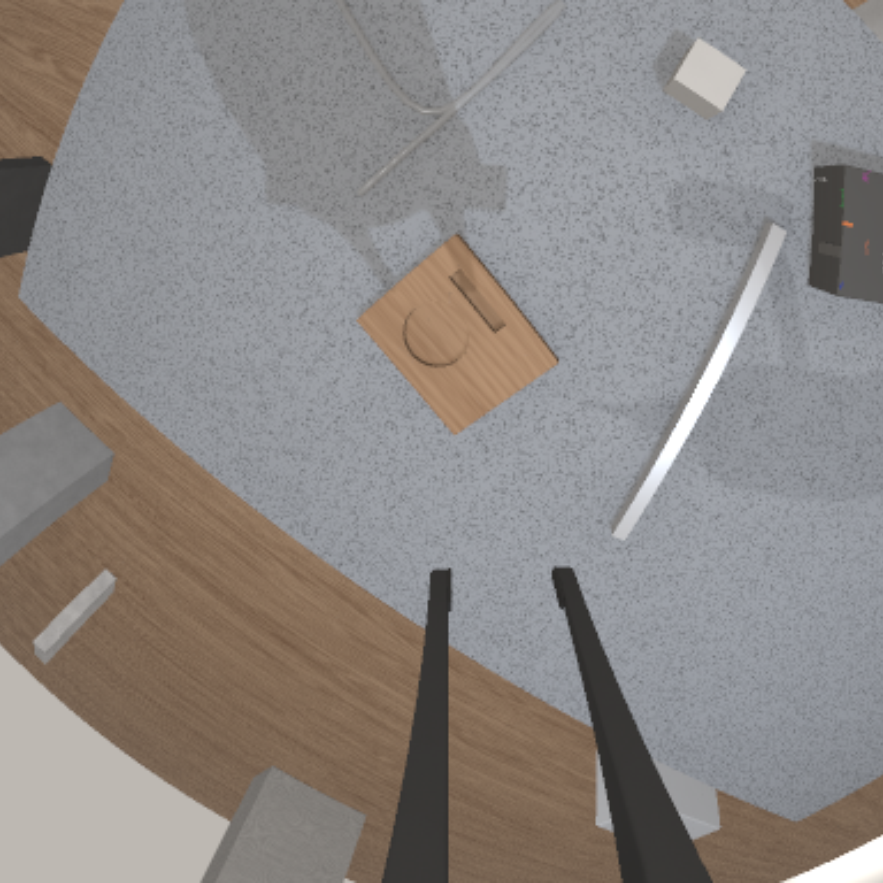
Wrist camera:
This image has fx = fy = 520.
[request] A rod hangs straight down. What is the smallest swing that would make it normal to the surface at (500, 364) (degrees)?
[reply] 0
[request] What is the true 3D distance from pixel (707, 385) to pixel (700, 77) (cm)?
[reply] 17.9
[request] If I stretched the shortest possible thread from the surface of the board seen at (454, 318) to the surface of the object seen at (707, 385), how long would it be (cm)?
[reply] 8.4
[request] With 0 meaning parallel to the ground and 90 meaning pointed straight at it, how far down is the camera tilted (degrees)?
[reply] 62
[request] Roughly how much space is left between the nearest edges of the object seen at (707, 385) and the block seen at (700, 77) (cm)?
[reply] 6.9
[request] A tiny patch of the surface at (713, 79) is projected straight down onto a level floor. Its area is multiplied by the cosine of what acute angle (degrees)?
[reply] 0
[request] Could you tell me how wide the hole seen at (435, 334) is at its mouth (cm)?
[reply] 4.1
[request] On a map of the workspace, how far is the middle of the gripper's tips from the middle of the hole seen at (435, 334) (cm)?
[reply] 6.5
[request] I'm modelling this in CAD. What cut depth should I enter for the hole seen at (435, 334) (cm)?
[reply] 0.5
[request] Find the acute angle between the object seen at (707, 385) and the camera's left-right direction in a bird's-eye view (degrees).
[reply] 72
